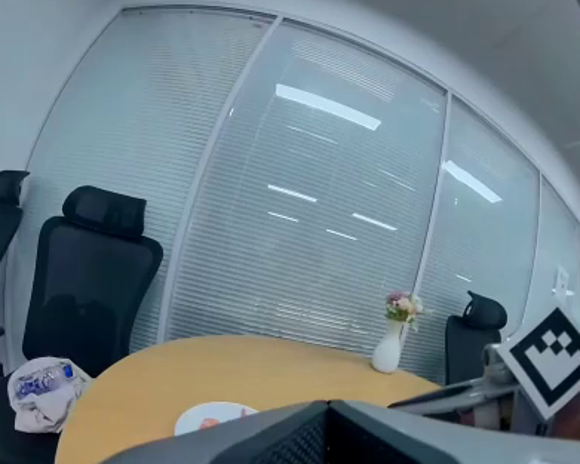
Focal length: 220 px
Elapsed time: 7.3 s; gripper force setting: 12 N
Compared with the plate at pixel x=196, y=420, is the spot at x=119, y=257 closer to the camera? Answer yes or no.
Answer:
No.
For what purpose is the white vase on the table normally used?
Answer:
It is normally used to hold and display flowers.
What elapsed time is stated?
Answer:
7.3 s
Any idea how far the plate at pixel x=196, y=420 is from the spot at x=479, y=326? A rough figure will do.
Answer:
Approx. 1.20 meters.
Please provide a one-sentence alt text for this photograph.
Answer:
A round-edged wooden table with a vase of flowers and a white plate stands before a glass partition with blinds, with black office chairs nearby.
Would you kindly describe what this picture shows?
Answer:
The picture shows a meeting-room setting with a wooden table holding a flower vase and a plate, black chairs around it, glass panels with blinds behind it, and part of a gripper in the foreground.
